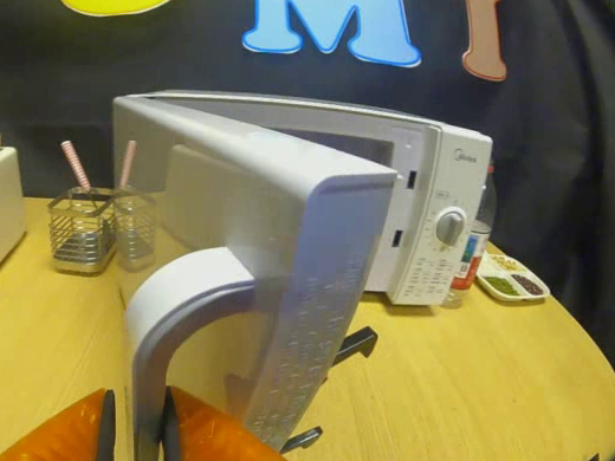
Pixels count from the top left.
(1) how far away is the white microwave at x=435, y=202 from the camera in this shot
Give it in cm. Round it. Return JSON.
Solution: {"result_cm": 41}
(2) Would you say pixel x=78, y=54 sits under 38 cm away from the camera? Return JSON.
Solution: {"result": false}
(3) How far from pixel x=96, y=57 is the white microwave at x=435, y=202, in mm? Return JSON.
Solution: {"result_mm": 681}
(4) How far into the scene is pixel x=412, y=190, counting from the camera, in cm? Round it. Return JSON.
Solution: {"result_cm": 42}
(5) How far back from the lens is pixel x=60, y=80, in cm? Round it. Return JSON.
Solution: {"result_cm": 62}
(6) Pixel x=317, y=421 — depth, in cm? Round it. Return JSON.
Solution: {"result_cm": 29}
